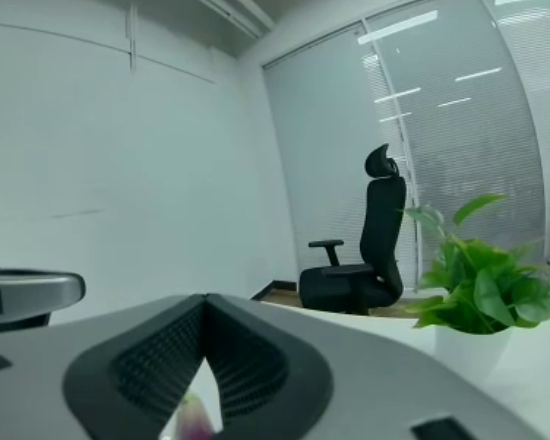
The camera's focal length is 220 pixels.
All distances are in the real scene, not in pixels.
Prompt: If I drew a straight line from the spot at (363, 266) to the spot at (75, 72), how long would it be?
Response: 1.9 meters

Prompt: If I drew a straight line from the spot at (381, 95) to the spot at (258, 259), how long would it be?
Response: 1.8 meters

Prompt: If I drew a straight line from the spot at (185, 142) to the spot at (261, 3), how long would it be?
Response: 2.0 meters

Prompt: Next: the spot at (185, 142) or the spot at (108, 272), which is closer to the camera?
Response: the spot at (108, 272)

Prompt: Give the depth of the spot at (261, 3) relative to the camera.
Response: 1.8 meters

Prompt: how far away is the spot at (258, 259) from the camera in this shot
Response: 2.1 meters

